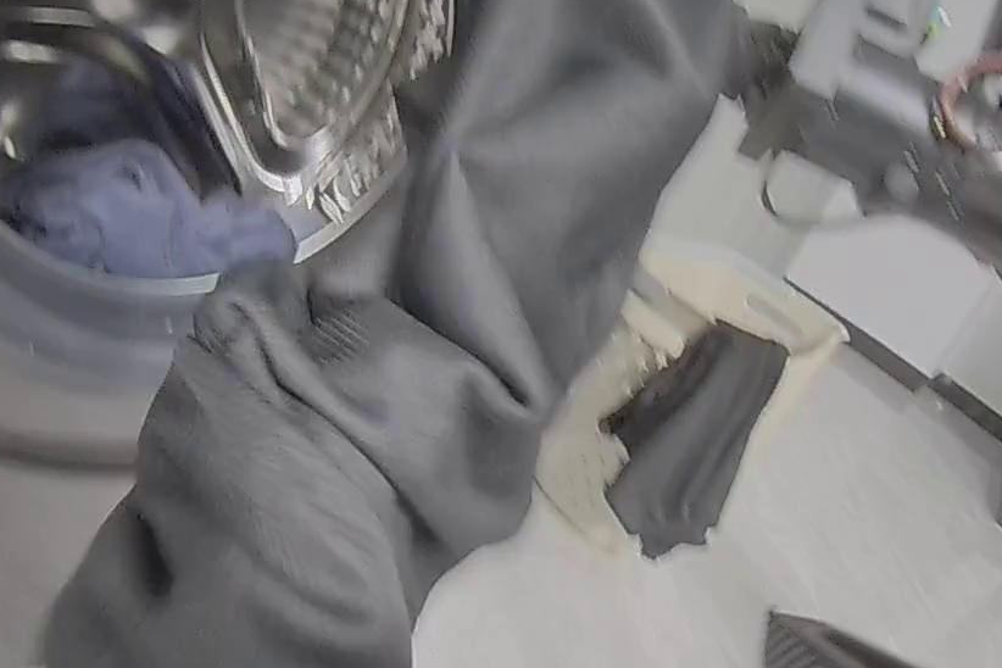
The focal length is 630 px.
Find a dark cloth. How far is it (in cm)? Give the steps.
Position in the image: (694, 438)
Opposite edges: (617, 406), (741, 461)
Apparent span = √((741 - 617)² + (461 - 406)²) = 136 px
True span ≈ 14.8 cm
Depth = focal length · true span / apparent span = 630 · 14.8 / 136 = 68.6 cm
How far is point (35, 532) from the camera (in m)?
0.311
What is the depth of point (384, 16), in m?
0.594
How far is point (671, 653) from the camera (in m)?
0.673
